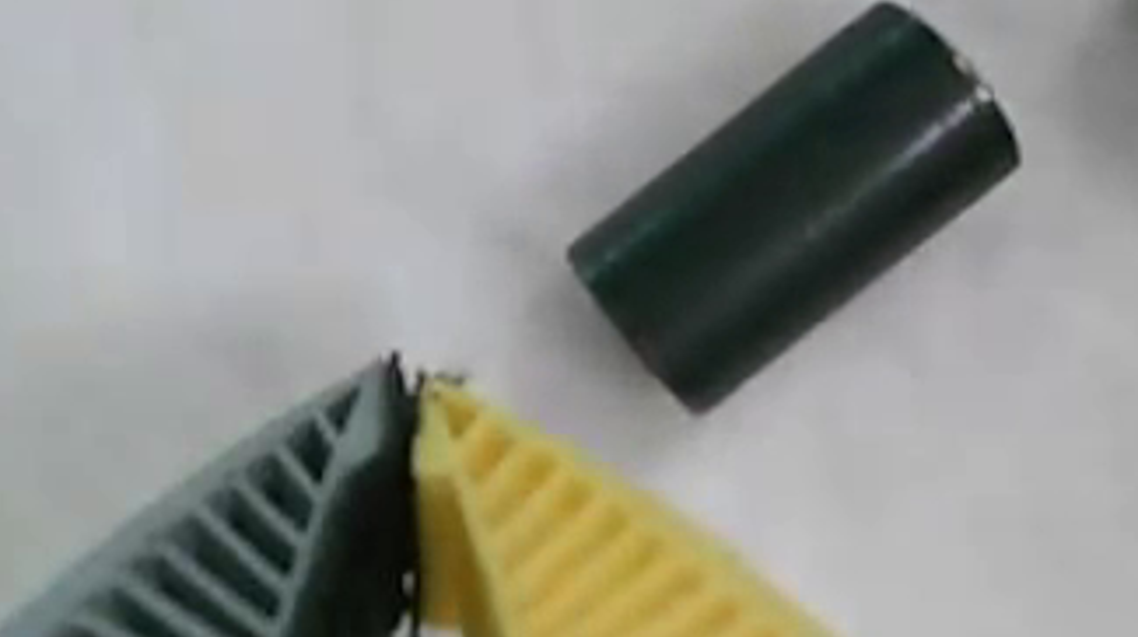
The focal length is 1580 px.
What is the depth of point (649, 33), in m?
0.150
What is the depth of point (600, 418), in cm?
15.0
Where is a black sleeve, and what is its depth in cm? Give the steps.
Pixel: (789, 208)
Opposite edges: (623, 339), (970, 66)
Span in pixels = √((970 − 623)² + (339 − 66)²) = 442 px
True span ≈ 3.8 cm
Depth = focal length × true span / span in pixels = 1580 × 3.8 / 442 = 13.6 cm
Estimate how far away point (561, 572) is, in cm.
10.7
